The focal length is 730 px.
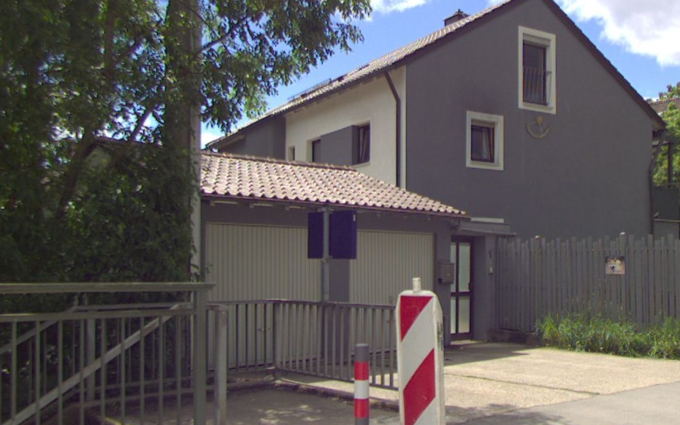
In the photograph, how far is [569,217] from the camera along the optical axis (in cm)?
1981

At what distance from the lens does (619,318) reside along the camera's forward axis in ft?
41.7

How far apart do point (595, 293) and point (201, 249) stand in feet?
24.9

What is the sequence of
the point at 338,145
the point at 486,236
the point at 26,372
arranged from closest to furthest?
the point at 26,372, the point at 486,236, the point at 338,145

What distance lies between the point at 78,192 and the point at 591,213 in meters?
15.8

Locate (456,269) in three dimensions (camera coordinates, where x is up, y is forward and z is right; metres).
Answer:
(-1.10, 14.44, 2.36)

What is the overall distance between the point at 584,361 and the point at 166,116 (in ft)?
23.0

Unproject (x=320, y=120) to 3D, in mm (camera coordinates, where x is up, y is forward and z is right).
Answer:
(2543, 21312, -547)

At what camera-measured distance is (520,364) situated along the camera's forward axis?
10.6 metres

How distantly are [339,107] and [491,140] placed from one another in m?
4.32

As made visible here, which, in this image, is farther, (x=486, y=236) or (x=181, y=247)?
(x=486, y=236)

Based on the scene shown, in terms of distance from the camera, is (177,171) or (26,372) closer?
(26,372)

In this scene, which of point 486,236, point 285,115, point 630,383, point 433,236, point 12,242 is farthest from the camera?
point 285,115

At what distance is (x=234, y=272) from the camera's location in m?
11.0

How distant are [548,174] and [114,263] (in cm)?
1441

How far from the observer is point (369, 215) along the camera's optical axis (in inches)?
500

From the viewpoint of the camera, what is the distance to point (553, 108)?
773 inches

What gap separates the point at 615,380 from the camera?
29.7ft

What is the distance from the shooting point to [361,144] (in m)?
19.7

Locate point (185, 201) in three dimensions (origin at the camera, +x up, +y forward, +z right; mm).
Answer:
(115, 9045, -1881)

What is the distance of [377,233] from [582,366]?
14.0 feet

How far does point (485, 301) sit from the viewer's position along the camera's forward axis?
14.7 m

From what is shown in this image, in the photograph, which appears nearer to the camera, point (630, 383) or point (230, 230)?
point (630, 383)
